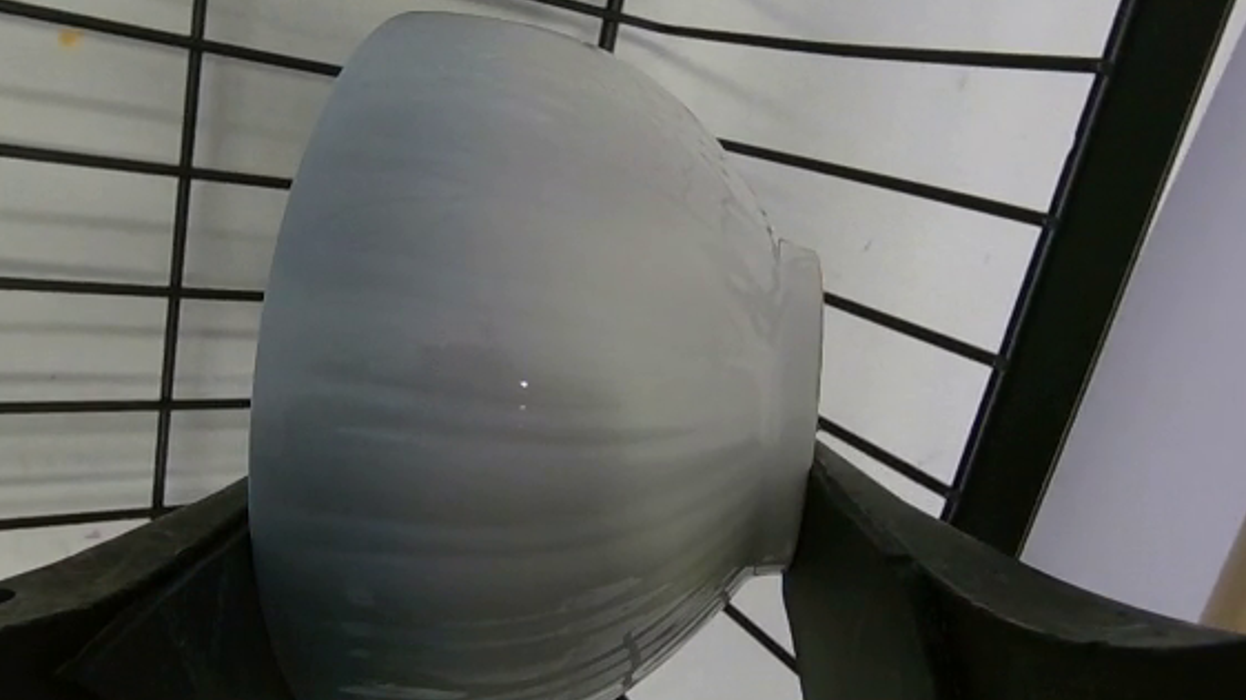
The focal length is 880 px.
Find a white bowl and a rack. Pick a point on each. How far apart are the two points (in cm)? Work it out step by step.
White bowl: pixel (515, 413), depth ~ 9.6 cm
Rack: pixel (1111, 147), depth ~ 14.2 cm
Difference across the image ~ 10.2 cm
Depth difference = 14.2 - 9.6 = 4.6 cm
Total distance = sqrt(difference across the image**2 + depth difference**2) = sqrt(10.2**2 + 4.6**2) = 11.2 cm
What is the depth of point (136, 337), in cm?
20.7
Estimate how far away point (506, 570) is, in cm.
9.8
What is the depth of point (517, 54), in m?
0.11
